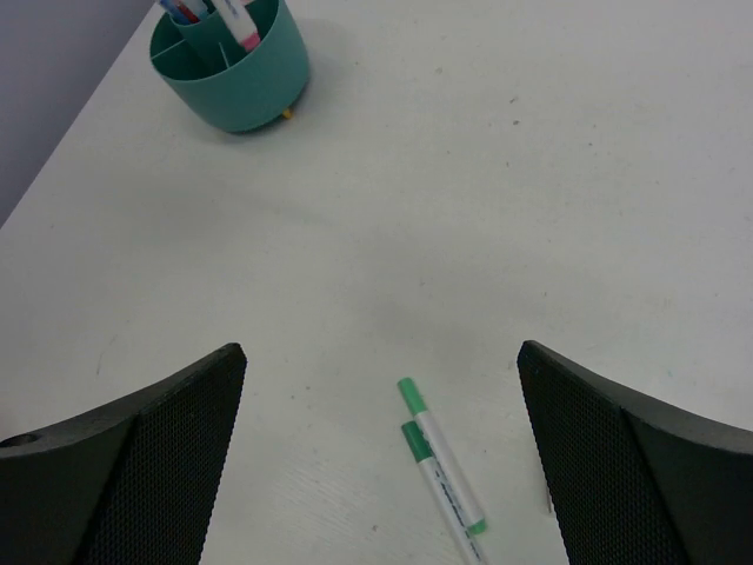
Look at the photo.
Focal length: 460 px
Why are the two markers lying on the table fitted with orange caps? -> The caps on the two markers lying on the table are green, not orange.
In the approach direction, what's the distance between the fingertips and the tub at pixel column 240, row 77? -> about 358 mm
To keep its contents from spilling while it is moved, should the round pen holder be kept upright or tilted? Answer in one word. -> Upright
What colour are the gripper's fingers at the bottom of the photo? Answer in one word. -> Black
